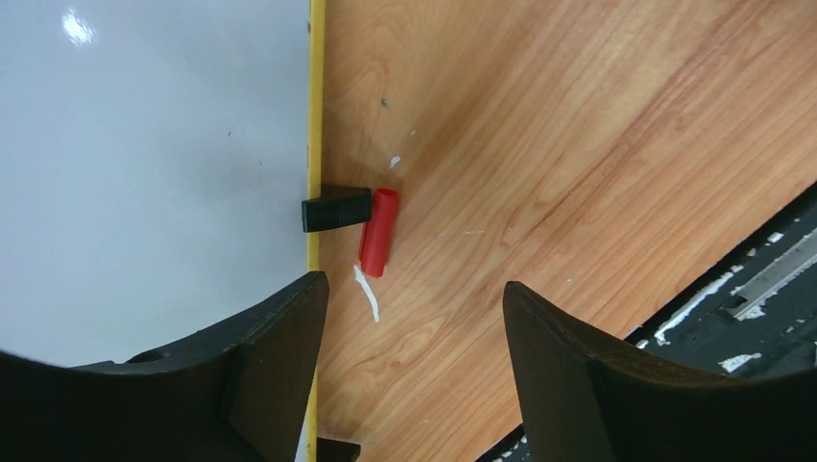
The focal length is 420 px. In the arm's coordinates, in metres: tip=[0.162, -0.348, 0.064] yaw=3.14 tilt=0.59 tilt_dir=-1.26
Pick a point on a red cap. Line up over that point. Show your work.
Red cap: at (376, 241)
Going straight down, the gripper lands at: (438, 239)
Error right in the image ≈ -0.028 m
Error up in the image ≈ 0.000 m
Image right, in the arm's axes = (cos(yaw), sin(yaw)) = (cos(3.14), sin(3.14)) = (-1.000, 0.002)
Image up, in the arm's axes = (-sin(yaw), cos(yaw)) = (-0.002, -1.000)
Move = error right · image right + error up · image up = -0.028 · (-1.000, 0.002) + 0.000 · (-0.002, -1.000) = (0.028, 0.000) m
Target = tip + move = (0.162, -0.348) + (0.028, 0.000) = (0.190, -0.348) m
Distance to move = √(0.028² + 0.000²) = 0.028 m
Lined up already (within 0.02 m)? 0.028 ≥ 0.02, so no
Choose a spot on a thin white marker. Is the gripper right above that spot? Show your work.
Thin white marker: at (358, 273)
Going straight down, the gripper lands at: (438, 239)
Error right in the image ≈ -0.041 m
Error up in the image ≈ -0.022 m
Image right, in the arm's axes = (cos(yaw), sin(yaw)) = (cos(3.14), sin(3.14)) = (-1.000, 0.002)
Image up, in the arm's axes = (-sin(yaw), cos(yaw)) = (-0.002, -1.000)
Move = error right · image right + error up · image up = -0.041 · (-1.000, 0.002) + (-0.022) · (-0.002, -1.000) = (0.041, 0.022) m
Target = tip + move = (0.162, -0.348) + (0.041, 0.022) = (0.203, -0.326) m
Distance to move = √(0.041² + 0.022²) = 0.047 m
Lined up (within 0.02 m)? 0.047 ≥ 0.02, so no
